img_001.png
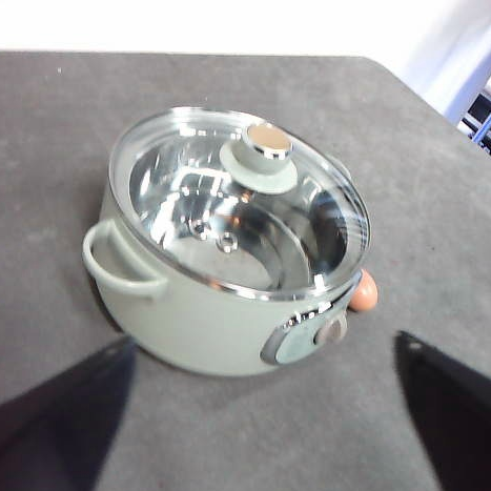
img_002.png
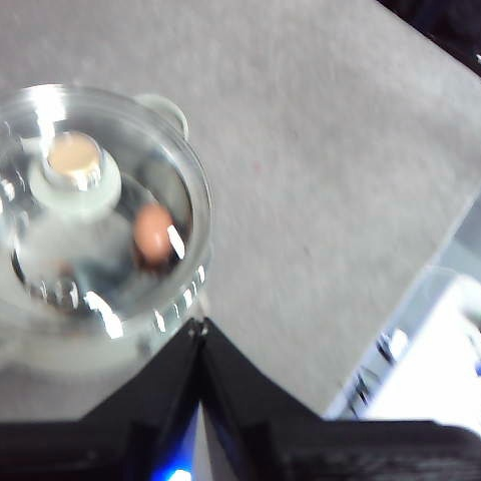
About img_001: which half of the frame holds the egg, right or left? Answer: right
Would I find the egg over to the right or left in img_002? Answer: left
